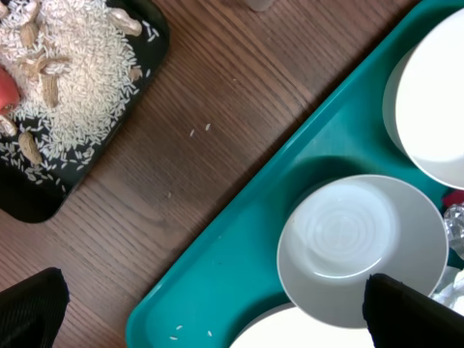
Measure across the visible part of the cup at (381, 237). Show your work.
Actual size ≈ 12.1 cm
Edge pixels: (283, 287), (436, 210)
Size in pixels = √((436 - 283)² + (287 - 210)²) = 171 px
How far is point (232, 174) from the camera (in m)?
0.265
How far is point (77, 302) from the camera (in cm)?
30.0
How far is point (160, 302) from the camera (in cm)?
29.1
